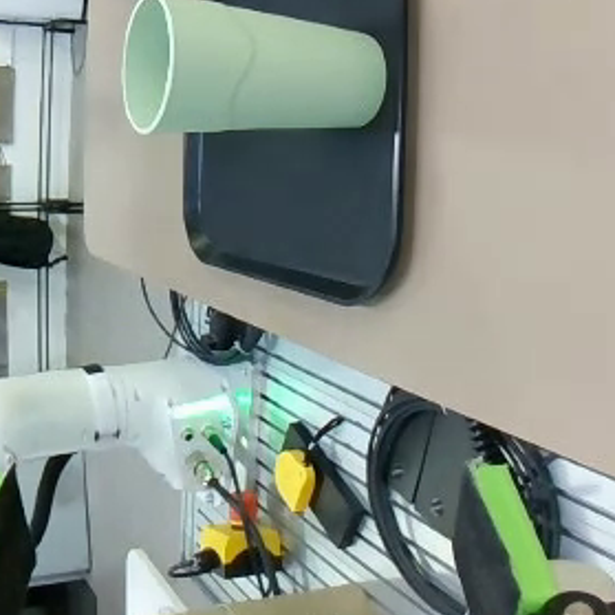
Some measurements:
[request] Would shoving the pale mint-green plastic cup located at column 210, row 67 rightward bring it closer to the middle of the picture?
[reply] Yes
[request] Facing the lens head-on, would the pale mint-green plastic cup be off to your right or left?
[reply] Right
